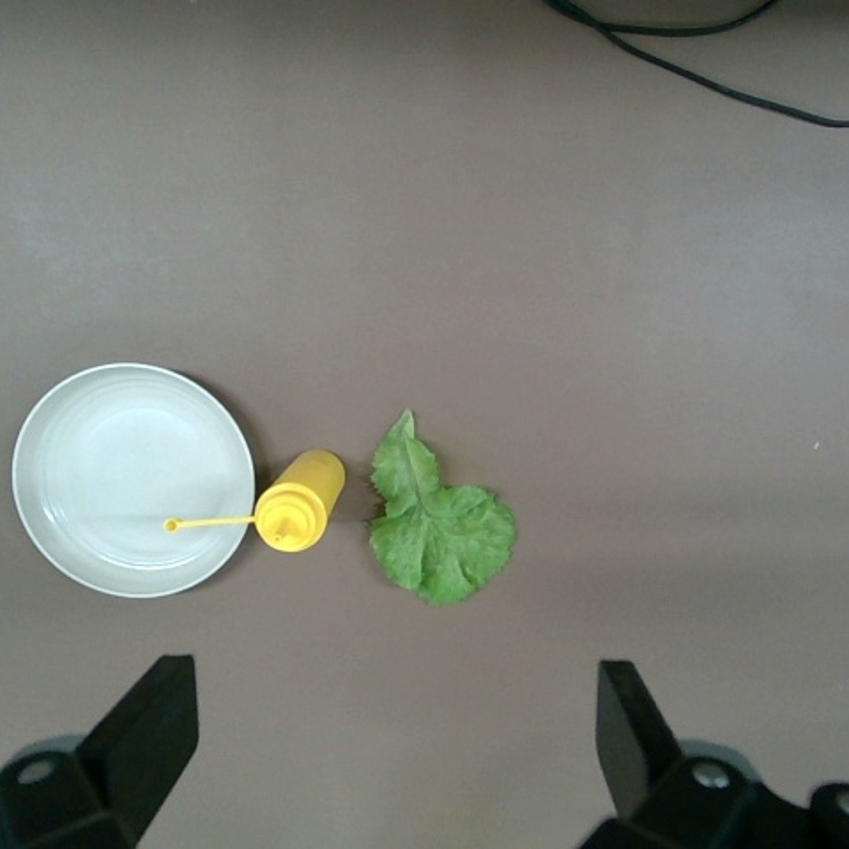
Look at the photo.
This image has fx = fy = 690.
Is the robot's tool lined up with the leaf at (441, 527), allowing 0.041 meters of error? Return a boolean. false
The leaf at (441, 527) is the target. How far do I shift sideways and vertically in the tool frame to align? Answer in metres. 0.009 meters right; 0.076 meters down
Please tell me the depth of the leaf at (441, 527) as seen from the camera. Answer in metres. 0.589 meters
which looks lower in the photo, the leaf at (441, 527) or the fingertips the fingertips
